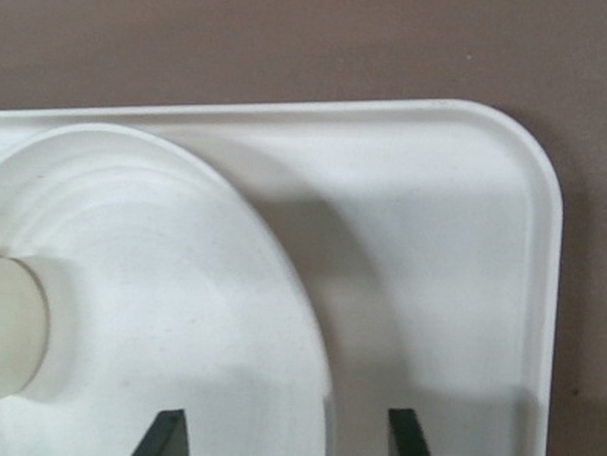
- nearest pick (the spot at pixel (318,321), the spot at pixel (140,213)): the spot at pixel (318,321)
- the spot at pixel (426,339) depth value: 0.19 m
- Euclidean distance the spot at pixel (222,175) to the spot at pixel (318,321): 0.06 m
- the spot at pixel (213,47) depth (from camera): 0.23 m
